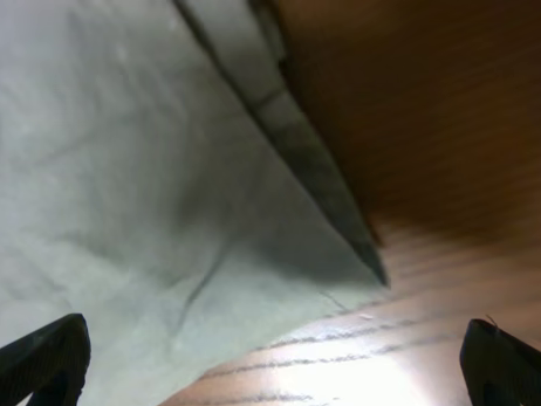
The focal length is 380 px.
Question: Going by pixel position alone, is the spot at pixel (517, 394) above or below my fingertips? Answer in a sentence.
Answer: The spot at pixel (517, 394) appears below the fingertips in the 2D image.

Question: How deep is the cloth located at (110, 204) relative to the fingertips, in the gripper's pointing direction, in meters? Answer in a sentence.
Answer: Along the gripper's pointing direction, the cloth located at (110, 204) lies ahead of the fingertips by 0.089 meters.

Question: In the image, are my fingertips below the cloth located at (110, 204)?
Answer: Yes.

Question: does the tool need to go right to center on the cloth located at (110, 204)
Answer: no

